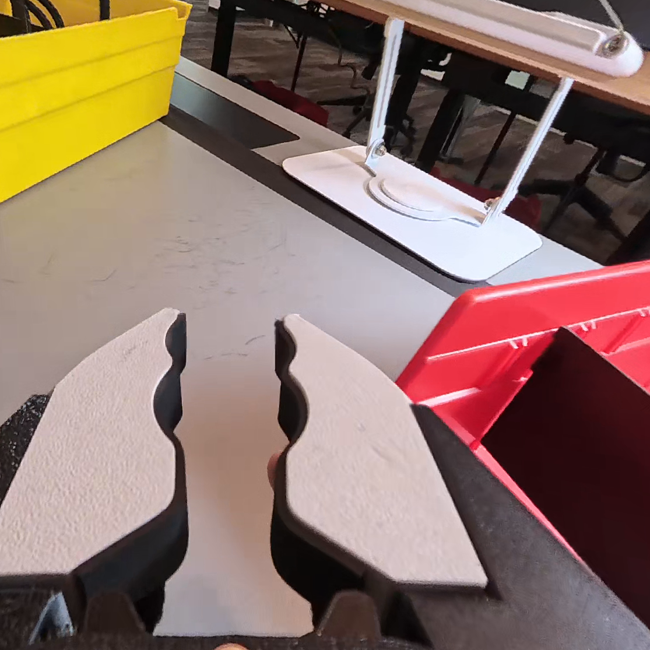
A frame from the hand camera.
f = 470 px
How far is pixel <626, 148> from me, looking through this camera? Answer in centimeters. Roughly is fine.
147 centimeters.
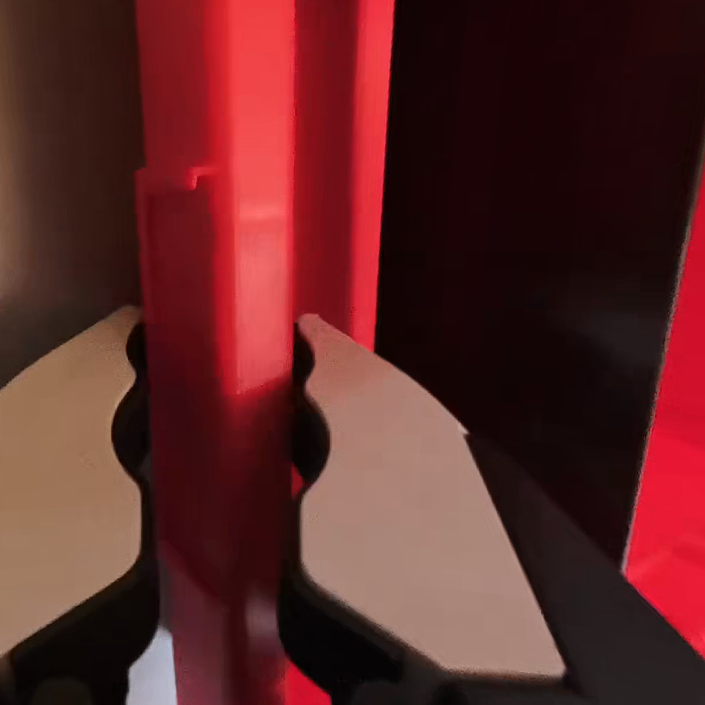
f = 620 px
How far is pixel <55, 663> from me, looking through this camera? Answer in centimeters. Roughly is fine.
6 centimeters.
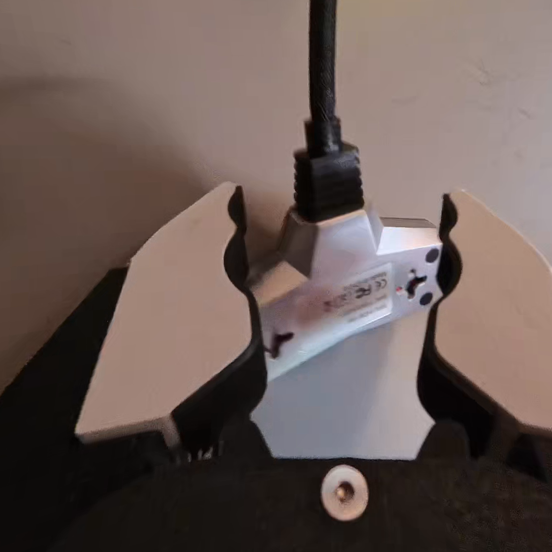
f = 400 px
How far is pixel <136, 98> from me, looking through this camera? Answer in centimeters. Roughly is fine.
19 centimeters.
